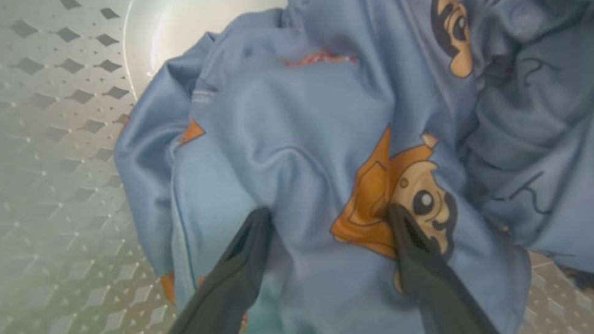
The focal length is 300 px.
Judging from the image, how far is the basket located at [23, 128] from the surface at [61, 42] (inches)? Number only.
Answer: 1.3
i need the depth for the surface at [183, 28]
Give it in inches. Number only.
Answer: 4.9
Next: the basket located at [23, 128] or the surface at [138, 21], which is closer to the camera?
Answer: basket located at [23, 128]
